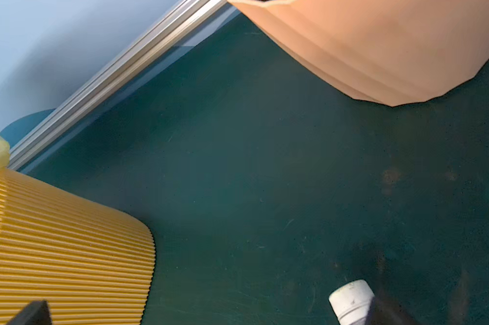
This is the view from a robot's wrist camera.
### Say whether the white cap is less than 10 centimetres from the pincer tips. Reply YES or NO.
NO

